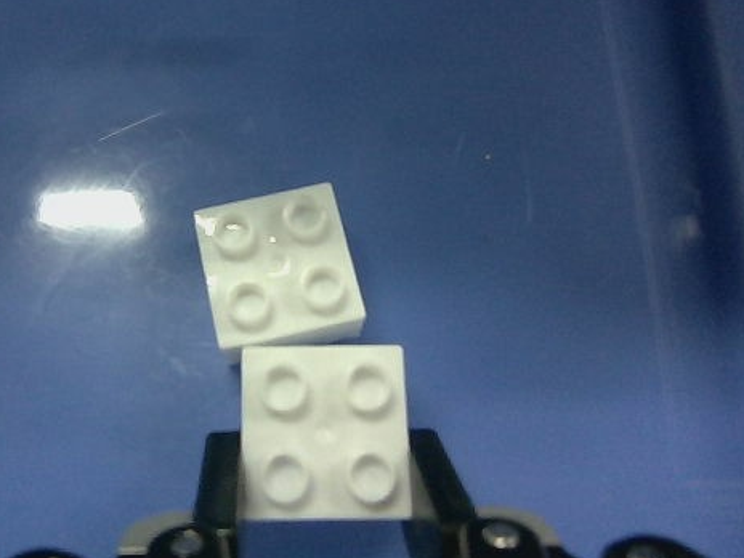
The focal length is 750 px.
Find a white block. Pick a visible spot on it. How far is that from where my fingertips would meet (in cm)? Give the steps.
Where the fingertips would meet: pixel (321, 477), depth ≈ 16.0 cm
White block: pixel (324, 425), depth ≈ 14.2 cm
Forward = object depth - fingertip depth = 14.2 - 16.0 = -1.8 cm
Right of the fingertips ≈ -0.1 cm
Down from the fingertips ≈ -1.6 cm
Straight-line distance = √(forward² + right² + down²) = √((-1.8)² + (-0.1)² + (-1.6)²) = 2.4 cm
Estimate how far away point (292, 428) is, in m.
0.142
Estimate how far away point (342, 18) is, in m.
0.206
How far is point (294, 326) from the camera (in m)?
0.155
